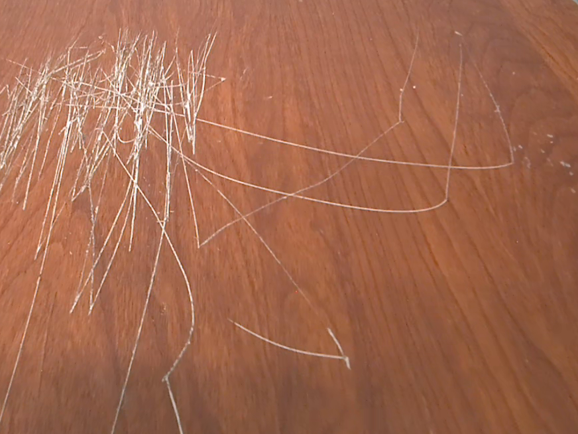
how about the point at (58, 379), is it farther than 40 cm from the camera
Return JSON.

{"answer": false}

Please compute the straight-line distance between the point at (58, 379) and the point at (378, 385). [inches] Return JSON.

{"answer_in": 4.7}

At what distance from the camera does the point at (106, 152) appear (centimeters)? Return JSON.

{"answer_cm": 21.5}

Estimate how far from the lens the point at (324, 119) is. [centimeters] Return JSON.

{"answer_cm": 26.2}

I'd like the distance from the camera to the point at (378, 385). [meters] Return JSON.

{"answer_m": 0.184}

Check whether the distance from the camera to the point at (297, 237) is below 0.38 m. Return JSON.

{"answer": true}

